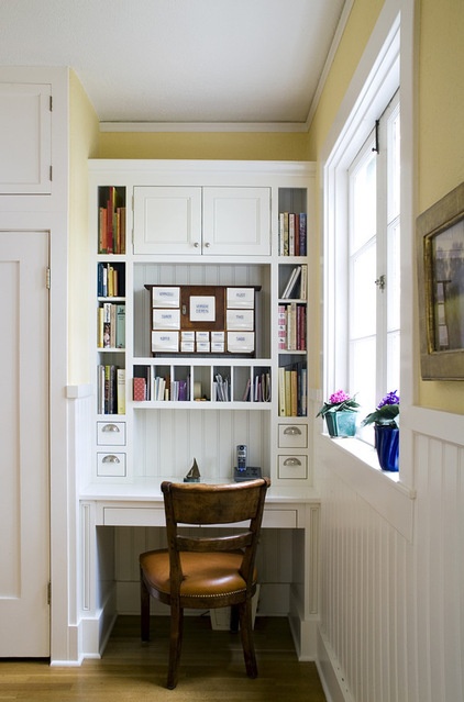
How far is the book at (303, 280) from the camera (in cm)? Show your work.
Endpoints: (304, 264), (303, 301)
Actual span ~ 18.7 cm
Span in pixels = sqrt((304 - 303)**2 + (301 - 264)**2) = 37 px
Focal length ~ 540 px
Distance = focal length * actual span / span in pixels = 540 * 18.7 / 37 = 272.9 cm
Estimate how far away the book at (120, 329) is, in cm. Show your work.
Endpoints: (120, 304), (120, 348)
Actual span ~ 23.0 cm
Span in pixels = 348 - 304 = 44 px
Distance = focal length * actual span / span in pixels = 540 * 23.0 / 44 = 282.3 cm
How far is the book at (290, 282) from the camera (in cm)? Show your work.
Endpoints: (300, 266), (285, 299)
Actual span ~ 18.5 cm
Span in pixels = sqrt((300 - 285)**2 + (299 - 266)**2) = 36 px
Distance = focal length * actual span / span in pixels = 540 * 18.5 / 36 = 277.5 cm
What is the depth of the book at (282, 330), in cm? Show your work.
Endpoints: (282, 304), (282, 350)
Actual span ~ 23.6 cm
Span in pixels = 350 - 304 = 46 px
Distance = focal length * actual span / span in pixels = 540 * 23.6 / 46 = 277.0 cm
